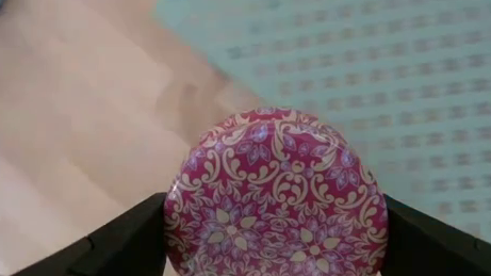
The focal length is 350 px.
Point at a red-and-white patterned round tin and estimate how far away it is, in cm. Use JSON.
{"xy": [276, 215], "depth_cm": 8.9}
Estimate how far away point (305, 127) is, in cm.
8.5
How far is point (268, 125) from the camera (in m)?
0.085
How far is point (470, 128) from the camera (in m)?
0.161
